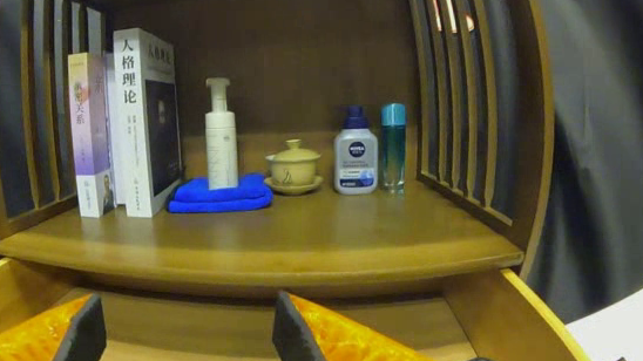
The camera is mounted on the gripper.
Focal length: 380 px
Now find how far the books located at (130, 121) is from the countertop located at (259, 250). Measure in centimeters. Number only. 24.5
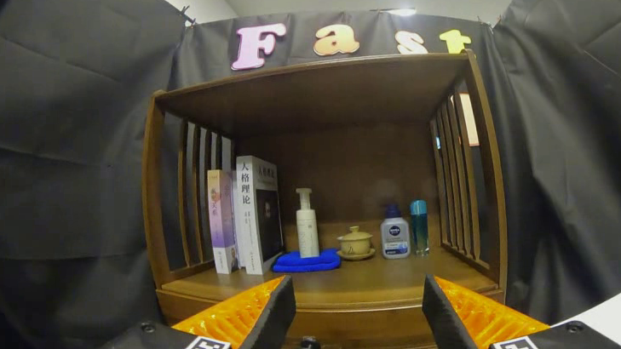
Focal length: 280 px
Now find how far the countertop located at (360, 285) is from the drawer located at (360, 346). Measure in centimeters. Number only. 12.4
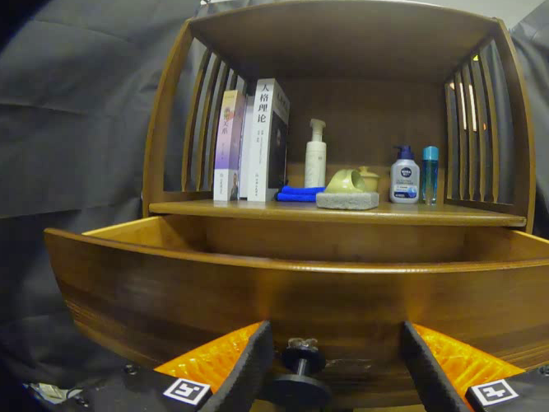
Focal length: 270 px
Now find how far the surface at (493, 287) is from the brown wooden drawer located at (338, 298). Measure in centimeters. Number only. 9.3
